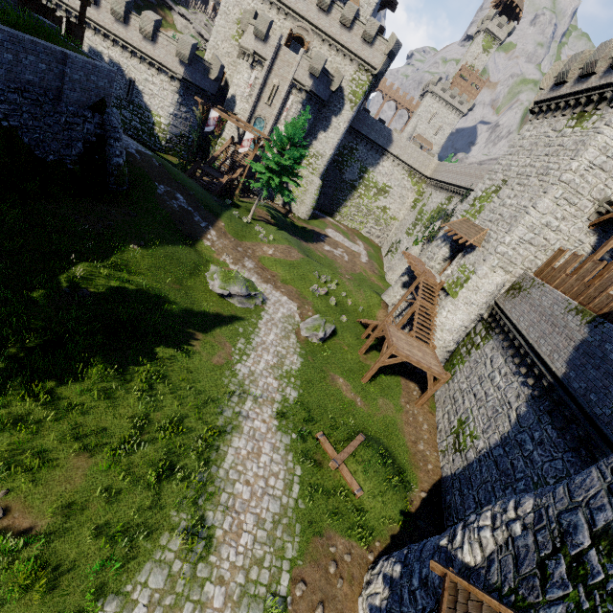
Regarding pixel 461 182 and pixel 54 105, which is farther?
pixel 461 182

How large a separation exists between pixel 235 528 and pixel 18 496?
5713 millimetres

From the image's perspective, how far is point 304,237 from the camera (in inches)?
1495

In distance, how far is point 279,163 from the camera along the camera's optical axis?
29375 millimetres

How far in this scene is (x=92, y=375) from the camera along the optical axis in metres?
11.0

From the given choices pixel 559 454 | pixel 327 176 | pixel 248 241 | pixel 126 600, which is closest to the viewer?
pixel 126 600

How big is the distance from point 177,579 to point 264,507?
318cm

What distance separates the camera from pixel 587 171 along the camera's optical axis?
56.9 ft

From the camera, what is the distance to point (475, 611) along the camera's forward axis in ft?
19.2

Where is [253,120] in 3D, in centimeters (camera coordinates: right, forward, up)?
(-657, 3791, 2304)

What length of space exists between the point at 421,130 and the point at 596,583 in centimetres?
8951

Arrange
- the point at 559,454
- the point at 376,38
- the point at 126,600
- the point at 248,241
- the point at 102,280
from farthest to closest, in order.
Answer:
1. the point at 376,38
2. the point at 248,241
3. the point at 102,280
4. the point at 559,454
5. the point at 126,600

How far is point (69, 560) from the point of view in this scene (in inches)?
285

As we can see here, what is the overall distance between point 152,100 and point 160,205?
71.3ft

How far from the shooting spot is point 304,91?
35.9m

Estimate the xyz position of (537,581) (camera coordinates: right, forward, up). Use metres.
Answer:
(4.51, 5.97, -5.37)

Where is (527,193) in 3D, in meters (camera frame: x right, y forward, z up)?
(14.36, 19.94, 7.32)

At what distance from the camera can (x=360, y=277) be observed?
37219mm

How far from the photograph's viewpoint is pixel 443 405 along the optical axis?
19.6m

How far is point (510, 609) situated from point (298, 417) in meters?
9.75

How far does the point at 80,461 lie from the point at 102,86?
59.4 ft

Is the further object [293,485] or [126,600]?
[293,485]
